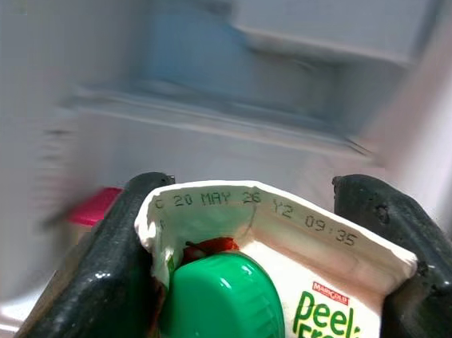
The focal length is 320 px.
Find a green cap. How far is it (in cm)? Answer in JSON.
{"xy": [224, 303], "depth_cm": 5.9}
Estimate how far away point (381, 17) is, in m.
0.308
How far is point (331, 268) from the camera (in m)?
0.066
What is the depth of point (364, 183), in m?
0.083
